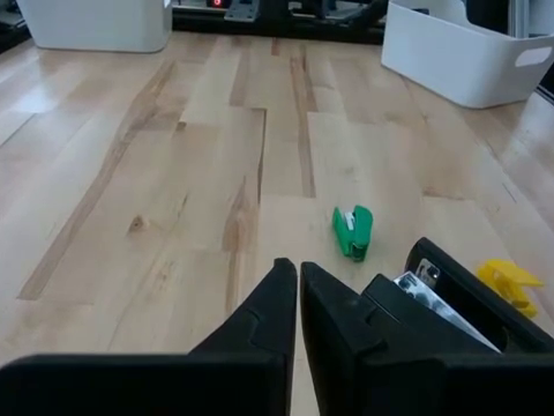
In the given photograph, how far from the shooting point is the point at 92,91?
365 mm

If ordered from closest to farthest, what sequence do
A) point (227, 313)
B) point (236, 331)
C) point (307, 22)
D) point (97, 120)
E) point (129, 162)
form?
point (236, 331)
point (227, 313)
point (129, 162)
point (97, 120)
point (307, 22)

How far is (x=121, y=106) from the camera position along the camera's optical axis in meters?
0.344

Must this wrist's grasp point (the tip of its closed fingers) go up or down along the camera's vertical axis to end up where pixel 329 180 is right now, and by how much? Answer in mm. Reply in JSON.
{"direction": "up", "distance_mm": 40}

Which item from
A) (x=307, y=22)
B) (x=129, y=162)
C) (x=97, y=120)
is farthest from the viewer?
(x=307, y=22)

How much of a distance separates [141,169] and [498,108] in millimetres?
385

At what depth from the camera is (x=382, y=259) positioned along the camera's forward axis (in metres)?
0.217

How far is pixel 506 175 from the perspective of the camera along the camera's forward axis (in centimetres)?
30.6

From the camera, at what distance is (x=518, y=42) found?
1.208ft

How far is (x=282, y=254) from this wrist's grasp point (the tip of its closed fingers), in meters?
0.103

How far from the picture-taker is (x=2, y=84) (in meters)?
0.362

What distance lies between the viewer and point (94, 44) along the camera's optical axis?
1.493 ft

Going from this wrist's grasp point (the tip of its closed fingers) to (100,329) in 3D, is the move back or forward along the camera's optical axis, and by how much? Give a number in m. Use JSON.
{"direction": "forward", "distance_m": 0.054}

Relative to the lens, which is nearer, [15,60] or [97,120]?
[97,120]

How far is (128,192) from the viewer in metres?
0.244

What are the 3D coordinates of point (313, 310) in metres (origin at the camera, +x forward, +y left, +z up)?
(0.085, -0.008, -0.023)

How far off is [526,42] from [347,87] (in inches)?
6.95

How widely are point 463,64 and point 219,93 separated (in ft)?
0.843

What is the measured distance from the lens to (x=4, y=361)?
0.148m

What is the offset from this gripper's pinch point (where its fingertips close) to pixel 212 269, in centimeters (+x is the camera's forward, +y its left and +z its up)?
(8.8, 4.0, -1.3)

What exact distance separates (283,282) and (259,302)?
0.043 ft

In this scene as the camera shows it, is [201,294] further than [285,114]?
No

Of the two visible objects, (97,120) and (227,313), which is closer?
(227,313)

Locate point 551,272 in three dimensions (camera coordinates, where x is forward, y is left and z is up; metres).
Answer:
(0.221, -0.160, -0.037)

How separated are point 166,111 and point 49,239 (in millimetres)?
178

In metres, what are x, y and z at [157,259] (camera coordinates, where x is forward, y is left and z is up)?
(0.200, 0.065, -0.028)

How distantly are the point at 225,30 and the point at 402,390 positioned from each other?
1.989ft
